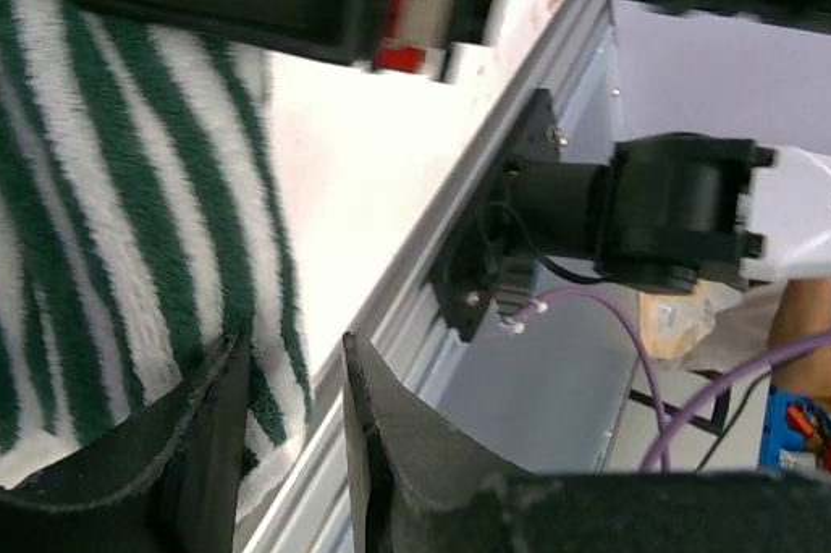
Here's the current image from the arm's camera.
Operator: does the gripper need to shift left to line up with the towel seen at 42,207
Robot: Yes
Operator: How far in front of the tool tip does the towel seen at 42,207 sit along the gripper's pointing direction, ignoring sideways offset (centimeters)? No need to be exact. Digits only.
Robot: 2
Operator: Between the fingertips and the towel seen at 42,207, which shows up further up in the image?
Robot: The towel seen at 42,207
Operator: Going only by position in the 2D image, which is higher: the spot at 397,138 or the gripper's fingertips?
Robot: The spot at 397,138
